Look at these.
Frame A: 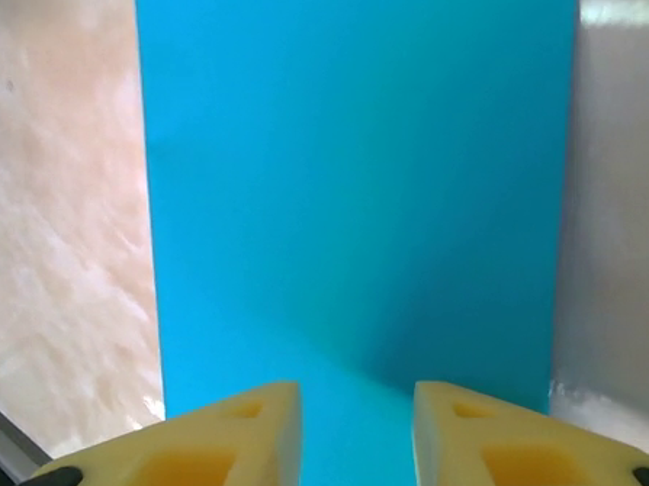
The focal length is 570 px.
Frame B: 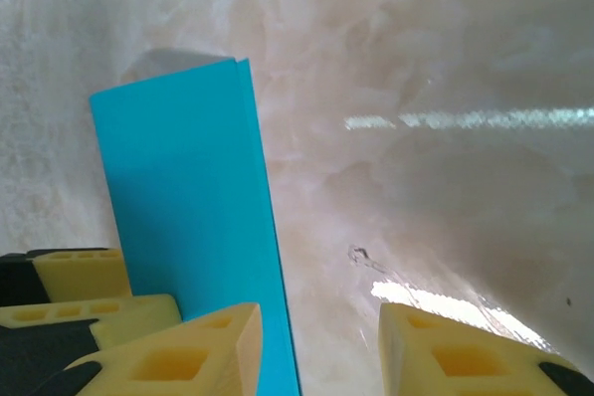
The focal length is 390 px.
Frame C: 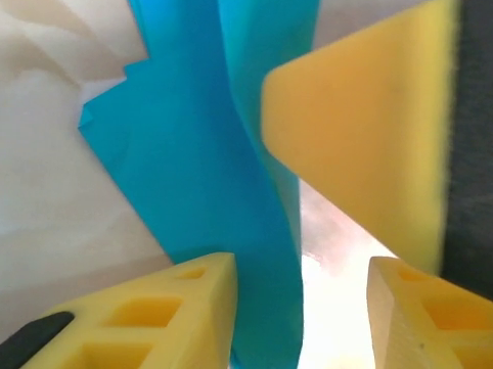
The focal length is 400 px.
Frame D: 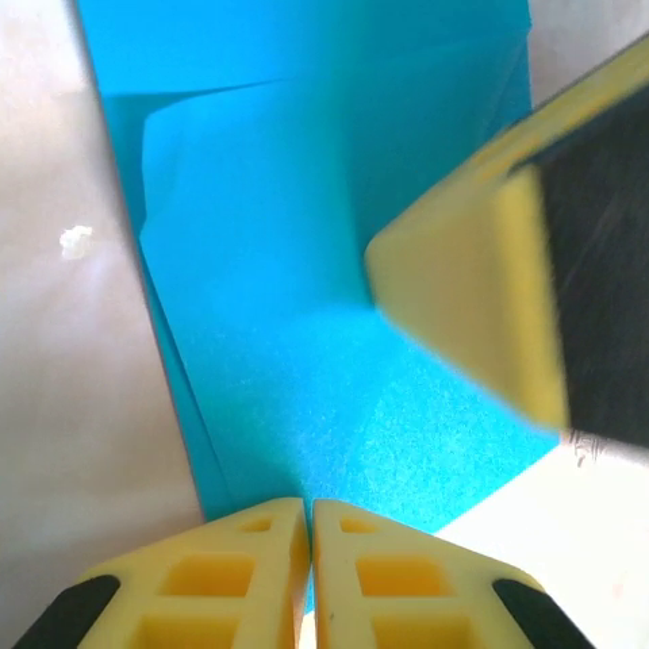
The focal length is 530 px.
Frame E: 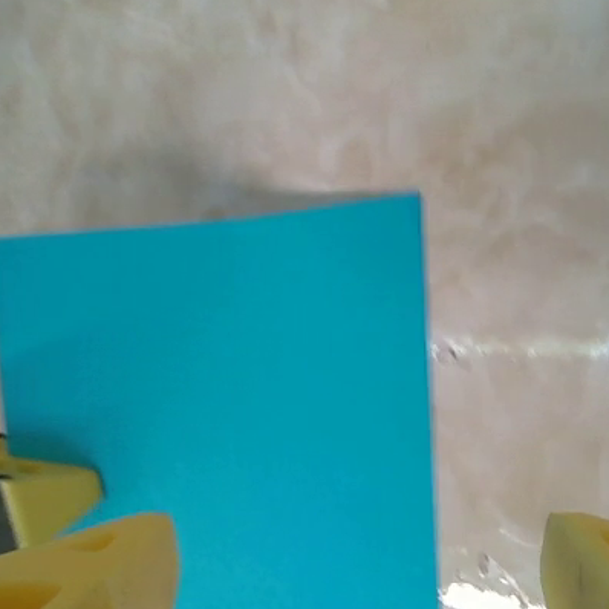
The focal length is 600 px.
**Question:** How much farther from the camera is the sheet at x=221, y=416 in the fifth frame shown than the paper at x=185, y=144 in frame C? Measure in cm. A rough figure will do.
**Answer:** 16

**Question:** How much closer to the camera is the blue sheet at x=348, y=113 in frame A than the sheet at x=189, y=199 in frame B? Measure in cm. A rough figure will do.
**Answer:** 5

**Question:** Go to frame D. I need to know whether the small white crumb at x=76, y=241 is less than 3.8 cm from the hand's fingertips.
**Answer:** Nope.

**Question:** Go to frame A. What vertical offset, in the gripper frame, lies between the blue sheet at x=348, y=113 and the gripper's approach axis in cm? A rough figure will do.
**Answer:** 4 up

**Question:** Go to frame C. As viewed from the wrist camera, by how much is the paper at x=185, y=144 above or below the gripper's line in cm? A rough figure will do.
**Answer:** 3 up

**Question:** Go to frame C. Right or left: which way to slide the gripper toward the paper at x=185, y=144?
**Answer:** left

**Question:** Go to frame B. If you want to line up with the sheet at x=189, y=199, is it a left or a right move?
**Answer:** left

